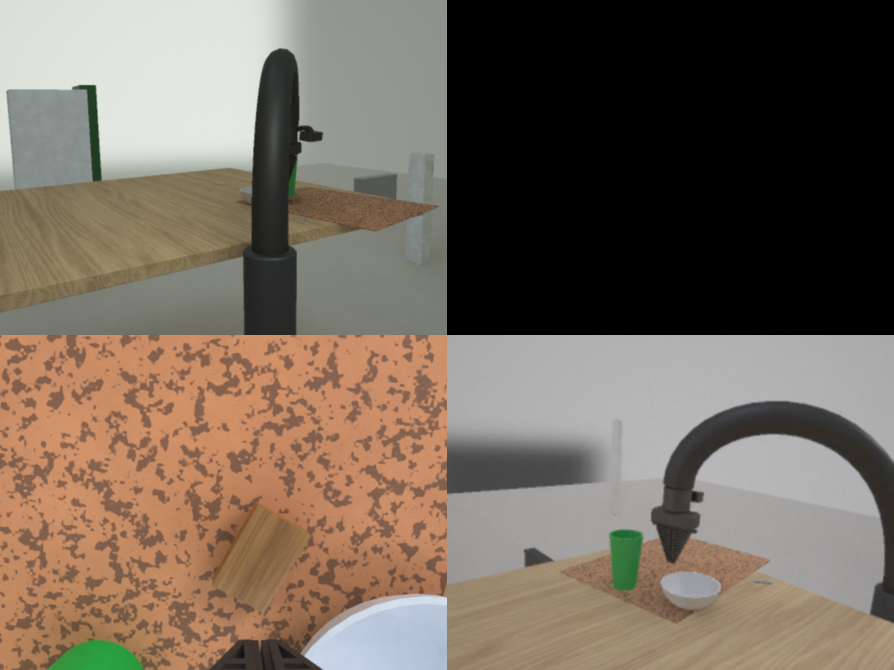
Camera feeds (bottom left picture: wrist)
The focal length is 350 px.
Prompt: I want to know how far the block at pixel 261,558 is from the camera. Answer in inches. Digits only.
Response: 6.2

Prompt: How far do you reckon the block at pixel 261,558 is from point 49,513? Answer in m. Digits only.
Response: 0.104

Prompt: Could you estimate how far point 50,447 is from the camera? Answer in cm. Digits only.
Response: 17.0

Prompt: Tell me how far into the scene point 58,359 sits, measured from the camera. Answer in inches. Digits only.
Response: 6.4

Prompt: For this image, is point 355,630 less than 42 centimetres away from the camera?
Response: yep

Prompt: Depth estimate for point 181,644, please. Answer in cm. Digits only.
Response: 18.1

